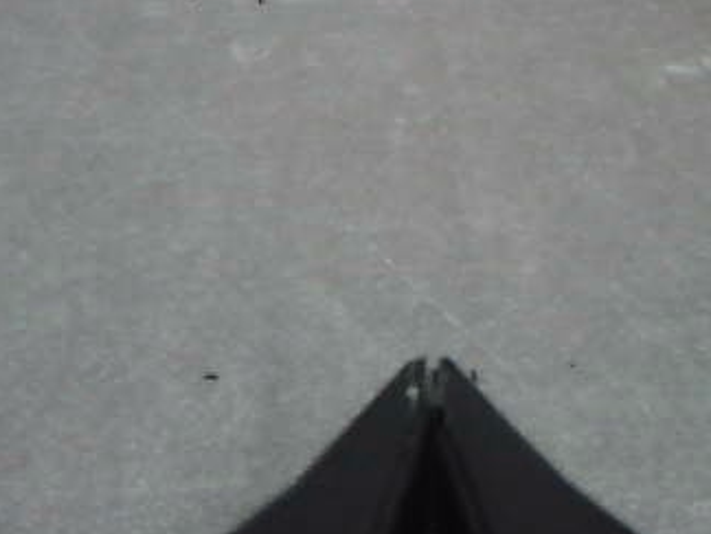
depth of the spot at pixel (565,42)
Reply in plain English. I'd say 43.4 centimeters.
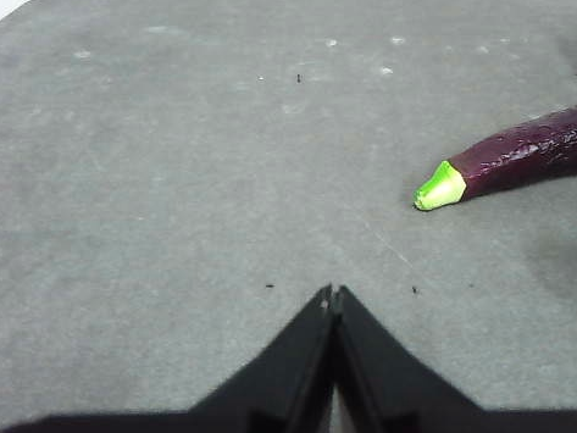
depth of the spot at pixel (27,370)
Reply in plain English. I'd say 25.7 centimeters.
